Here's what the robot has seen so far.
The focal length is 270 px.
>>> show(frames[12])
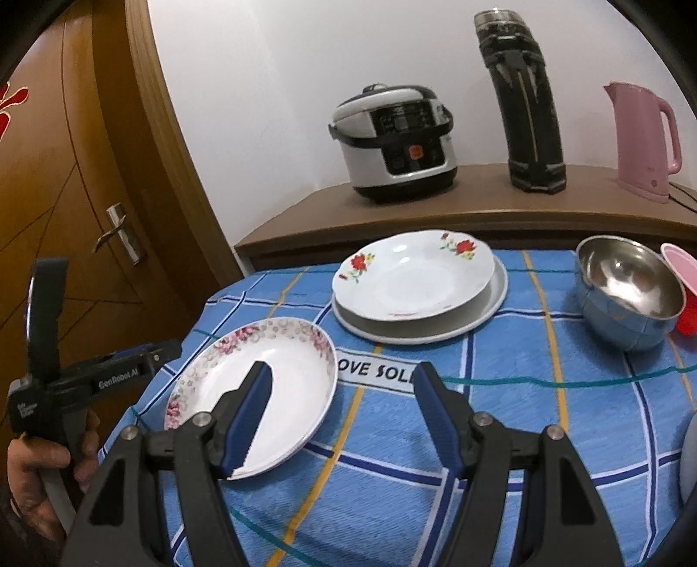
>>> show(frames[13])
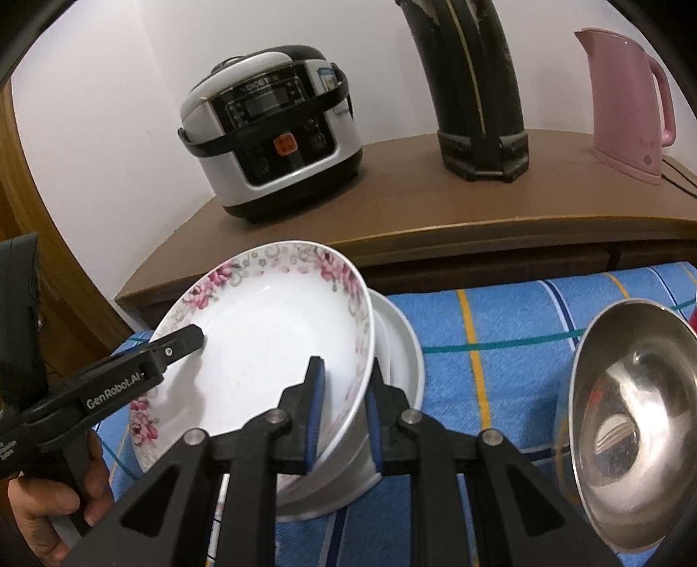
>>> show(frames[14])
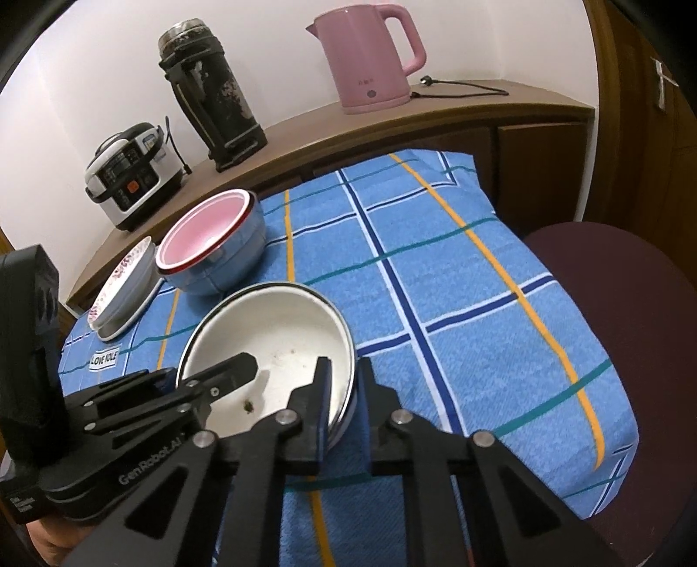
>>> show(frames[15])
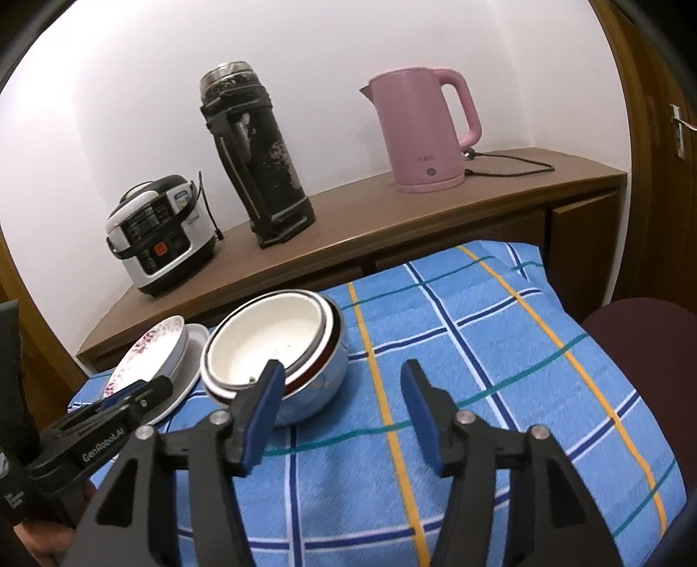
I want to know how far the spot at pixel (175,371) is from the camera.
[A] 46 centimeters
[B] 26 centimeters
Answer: B
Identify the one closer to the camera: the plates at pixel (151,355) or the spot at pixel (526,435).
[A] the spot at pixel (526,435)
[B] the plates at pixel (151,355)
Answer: A
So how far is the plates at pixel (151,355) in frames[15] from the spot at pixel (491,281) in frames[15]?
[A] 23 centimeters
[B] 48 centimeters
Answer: B
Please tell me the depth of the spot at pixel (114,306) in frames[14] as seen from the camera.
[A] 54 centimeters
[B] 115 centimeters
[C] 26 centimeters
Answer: C
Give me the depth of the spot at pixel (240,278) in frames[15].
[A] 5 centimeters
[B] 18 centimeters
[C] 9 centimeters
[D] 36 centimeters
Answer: D
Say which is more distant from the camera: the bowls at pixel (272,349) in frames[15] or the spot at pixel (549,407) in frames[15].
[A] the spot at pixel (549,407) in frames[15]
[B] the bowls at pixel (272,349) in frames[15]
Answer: B
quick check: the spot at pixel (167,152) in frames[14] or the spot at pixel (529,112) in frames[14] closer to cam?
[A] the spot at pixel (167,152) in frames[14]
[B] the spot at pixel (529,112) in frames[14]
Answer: B
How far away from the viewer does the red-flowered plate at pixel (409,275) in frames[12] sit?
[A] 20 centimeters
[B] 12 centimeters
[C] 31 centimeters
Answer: C
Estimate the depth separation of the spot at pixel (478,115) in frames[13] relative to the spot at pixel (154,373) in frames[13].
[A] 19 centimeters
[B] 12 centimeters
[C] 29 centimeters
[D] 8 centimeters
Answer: D
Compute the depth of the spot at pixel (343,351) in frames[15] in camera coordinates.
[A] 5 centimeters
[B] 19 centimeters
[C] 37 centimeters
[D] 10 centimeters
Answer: B
